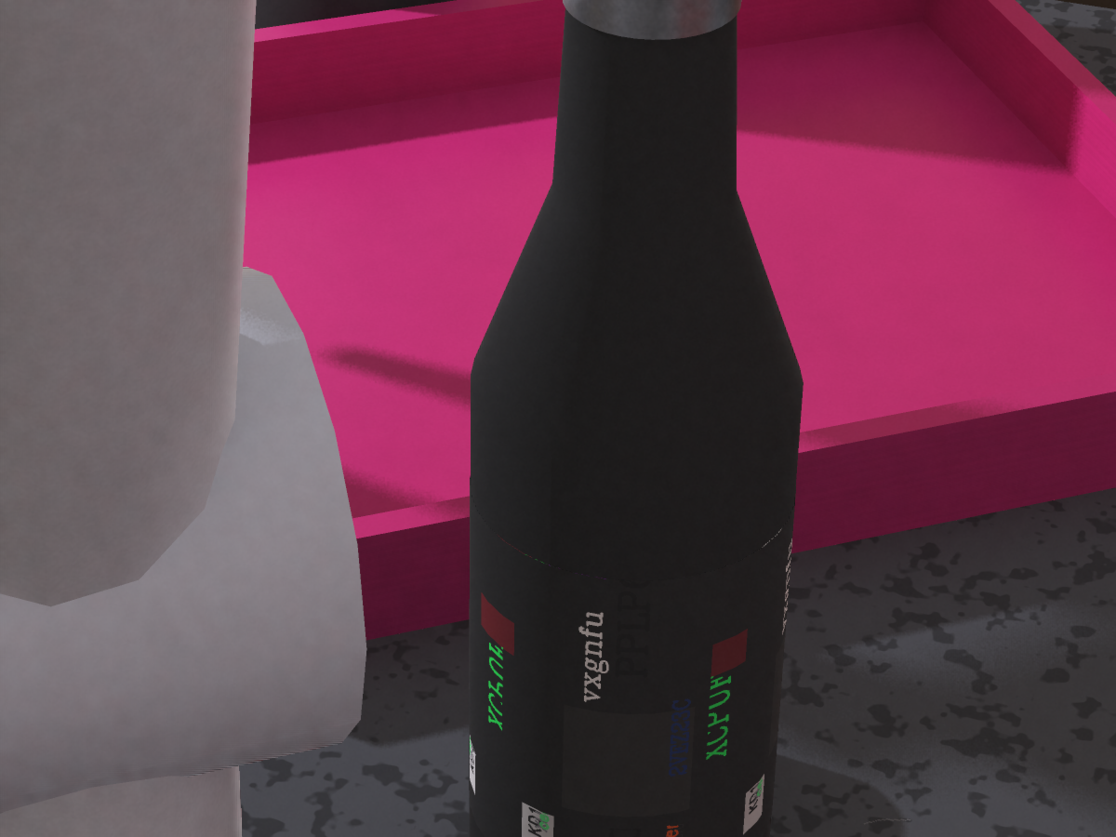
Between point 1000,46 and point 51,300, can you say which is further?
point 1000,46

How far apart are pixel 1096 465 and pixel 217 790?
35.5 cm

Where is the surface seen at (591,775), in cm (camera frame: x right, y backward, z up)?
(0.6, -58.6, -6.6)

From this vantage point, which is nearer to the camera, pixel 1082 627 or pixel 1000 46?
pixel 1082 627

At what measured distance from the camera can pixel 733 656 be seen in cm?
57.7

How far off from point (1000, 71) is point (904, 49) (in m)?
0.040

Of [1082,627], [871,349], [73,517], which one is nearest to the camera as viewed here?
[73,517]

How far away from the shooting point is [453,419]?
0.800 metres

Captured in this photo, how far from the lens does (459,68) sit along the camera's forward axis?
939mm

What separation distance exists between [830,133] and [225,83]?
56.1 cm

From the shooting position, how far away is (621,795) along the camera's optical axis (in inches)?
23.14

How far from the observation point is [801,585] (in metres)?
0.750

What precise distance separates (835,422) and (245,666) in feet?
1.235

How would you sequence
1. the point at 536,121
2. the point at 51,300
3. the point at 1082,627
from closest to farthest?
the point at 51,300
the point at 1082,627
the point at 536,121

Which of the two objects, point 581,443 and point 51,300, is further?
point 581,443

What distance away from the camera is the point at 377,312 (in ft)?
2.760

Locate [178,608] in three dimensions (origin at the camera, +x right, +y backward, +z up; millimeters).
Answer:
(-52, -438, -26)

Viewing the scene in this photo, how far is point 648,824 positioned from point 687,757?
0.016 meters

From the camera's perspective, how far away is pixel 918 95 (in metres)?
0.947

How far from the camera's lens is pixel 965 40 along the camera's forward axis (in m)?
0.961

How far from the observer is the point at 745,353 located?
54.9 cm

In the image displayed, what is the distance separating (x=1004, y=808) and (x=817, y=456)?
10.3 cm

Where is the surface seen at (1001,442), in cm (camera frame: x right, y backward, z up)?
(10.7, -76.4, -0.6)
